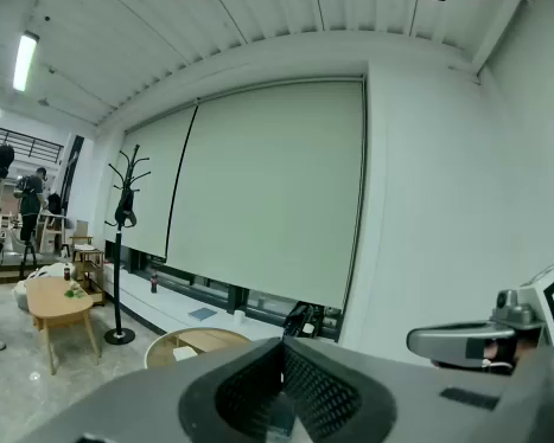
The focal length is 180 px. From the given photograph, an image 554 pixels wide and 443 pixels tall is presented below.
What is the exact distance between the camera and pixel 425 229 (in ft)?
2.76

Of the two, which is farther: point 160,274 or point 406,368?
point 160,274

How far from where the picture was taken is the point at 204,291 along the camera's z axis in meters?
1.75

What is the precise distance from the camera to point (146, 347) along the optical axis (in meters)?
1.14

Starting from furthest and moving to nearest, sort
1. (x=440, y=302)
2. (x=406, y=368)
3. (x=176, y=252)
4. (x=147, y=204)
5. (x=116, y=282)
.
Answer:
1. (x=147, y=204)
2. (x=176, y=252)
3. (x=116, y=282)
4. (x=440, y=302)
5. (x=406, y=368)

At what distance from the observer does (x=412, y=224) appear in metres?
0.87

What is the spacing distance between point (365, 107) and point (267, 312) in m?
1.95

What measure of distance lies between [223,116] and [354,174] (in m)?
1.41

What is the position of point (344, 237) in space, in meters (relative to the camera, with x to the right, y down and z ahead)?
(0.469, 0.103, 1.192)

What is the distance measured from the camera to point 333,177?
1.28 metres

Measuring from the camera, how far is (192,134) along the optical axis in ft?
6.02

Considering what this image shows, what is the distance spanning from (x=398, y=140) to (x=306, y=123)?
73.2 cm

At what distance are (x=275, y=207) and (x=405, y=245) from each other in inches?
36.06

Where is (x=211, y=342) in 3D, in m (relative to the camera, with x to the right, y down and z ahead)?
(-0.432, 0.772, 0.955)

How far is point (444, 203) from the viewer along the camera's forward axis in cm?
82.2

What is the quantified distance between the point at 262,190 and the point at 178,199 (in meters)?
0.95

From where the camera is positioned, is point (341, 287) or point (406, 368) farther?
point (341, 287)

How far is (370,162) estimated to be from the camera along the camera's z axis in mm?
1036

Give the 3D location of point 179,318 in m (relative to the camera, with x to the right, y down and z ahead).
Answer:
(-0.839, 0.795, 1.271)

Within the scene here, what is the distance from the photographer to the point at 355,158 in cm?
125.9

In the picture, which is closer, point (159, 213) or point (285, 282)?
point (285, 282)

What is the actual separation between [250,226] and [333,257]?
67.8cm

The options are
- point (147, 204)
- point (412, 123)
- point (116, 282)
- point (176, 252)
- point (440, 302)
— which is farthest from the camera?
point (147, 204)
